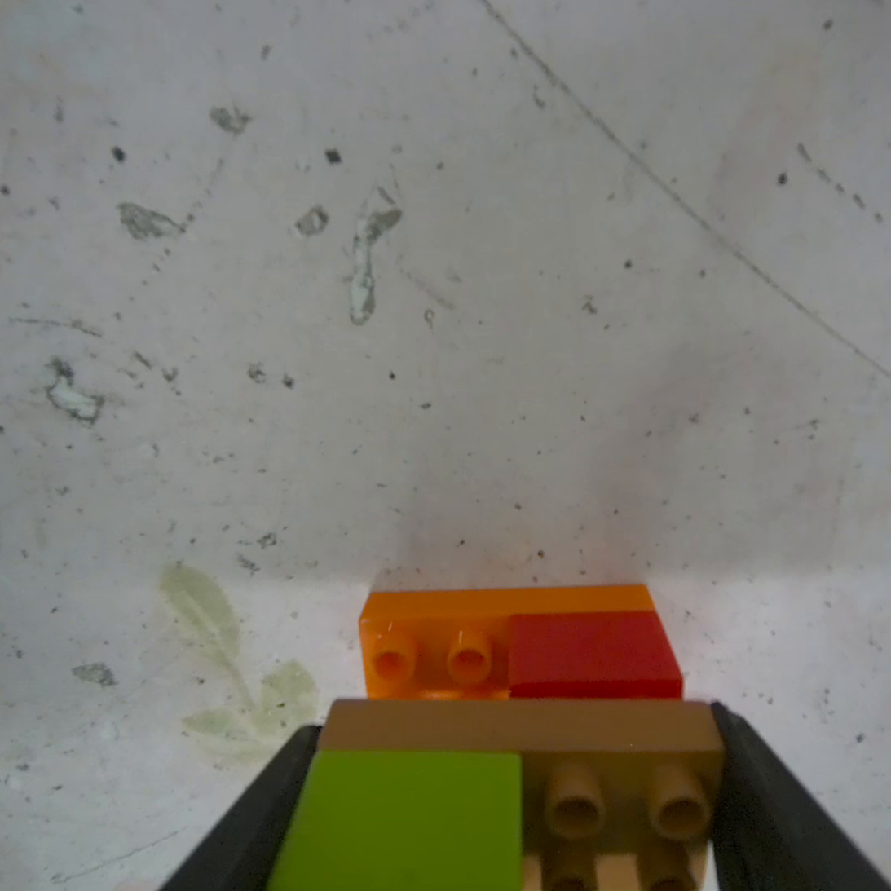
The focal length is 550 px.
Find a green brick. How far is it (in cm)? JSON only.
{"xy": [408, 821], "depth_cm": 7.3}
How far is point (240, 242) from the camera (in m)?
0.10
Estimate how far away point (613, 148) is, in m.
0.10
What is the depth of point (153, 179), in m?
0.10
